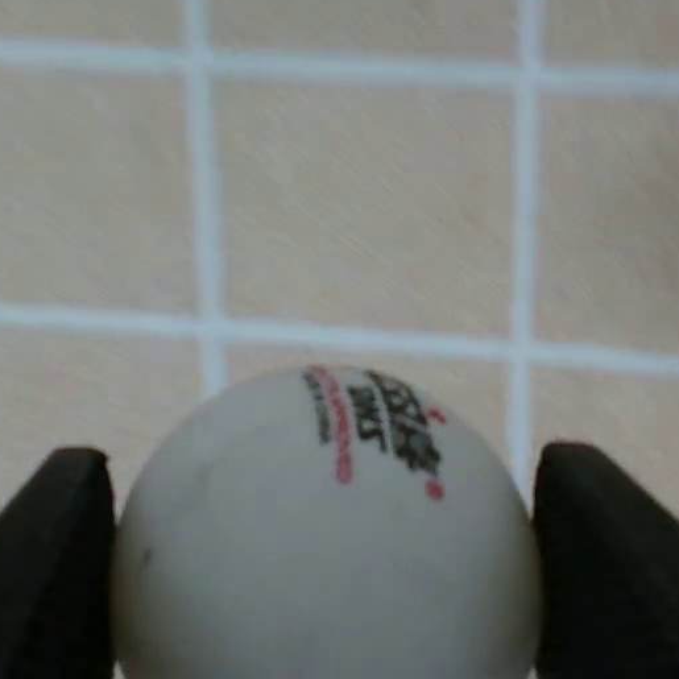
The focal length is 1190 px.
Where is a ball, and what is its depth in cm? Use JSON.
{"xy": [328, 545], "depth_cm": 9.5}
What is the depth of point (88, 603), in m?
0.104
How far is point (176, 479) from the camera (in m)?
0.104
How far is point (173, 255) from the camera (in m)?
0.189
